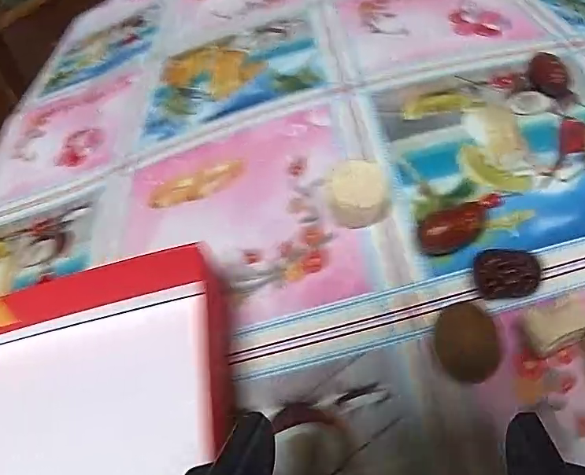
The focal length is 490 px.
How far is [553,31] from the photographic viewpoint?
0.264 metres

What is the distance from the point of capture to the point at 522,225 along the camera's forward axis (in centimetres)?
18.1

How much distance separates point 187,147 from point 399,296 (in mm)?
166

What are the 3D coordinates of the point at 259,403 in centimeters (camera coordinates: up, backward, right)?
(-5.9, -16.9, -1.3)

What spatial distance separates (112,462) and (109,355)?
0.048 metres

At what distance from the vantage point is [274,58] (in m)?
0.324

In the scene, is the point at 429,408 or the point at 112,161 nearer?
the point at 429,408

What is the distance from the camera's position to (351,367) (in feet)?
0.546

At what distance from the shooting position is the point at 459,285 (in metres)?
0.173

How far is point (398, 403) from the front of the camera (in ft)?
0.500

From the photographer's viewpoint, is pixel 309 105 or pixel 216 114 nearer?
pixel 309 105

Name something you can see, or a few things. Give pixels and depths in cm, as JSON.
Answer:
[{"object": "red-rimmed white tray", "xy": [27, 392], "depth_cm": 19.6}]

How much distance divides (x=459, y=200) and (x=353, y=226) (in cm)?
4.7

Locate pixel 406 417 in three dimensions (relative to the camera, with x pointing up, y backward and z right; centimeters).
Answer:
(-5.9, -14.8, 3.6)

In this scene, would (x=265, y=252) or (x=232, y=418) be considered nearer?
(x=232, y=418)

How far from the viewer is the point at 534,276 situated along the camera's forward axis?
0.504 feet

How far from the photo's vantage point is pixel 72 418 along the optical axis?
0.593 feet

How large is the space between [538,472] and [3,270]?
30.4cm
